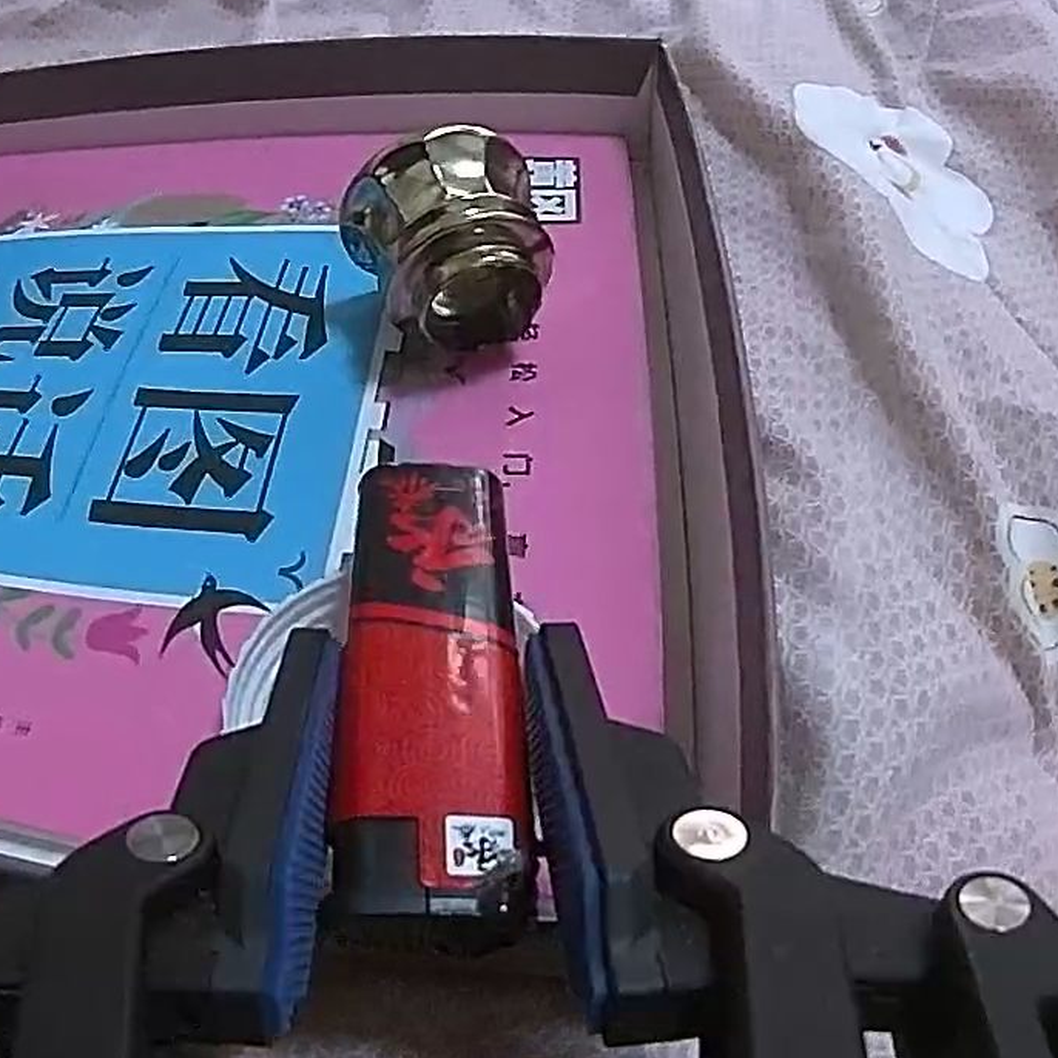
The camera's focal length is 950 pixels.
- In the displayed image, does the red lighter at pixel <426, 799> lie down or up relative to the brass knob at pixel <434, 215>?
1: up
2: down
- 2
- Is the brass knob at pixel <434, 215> closer to the camera or farther from it than the red lighter at pixel <426, 799>?
1: closer
2: farther
- 2
- Does the width of the brass knob at pixel <434, 215> exceed 2.3 centimetres?
1: Yes
2: No
- 1
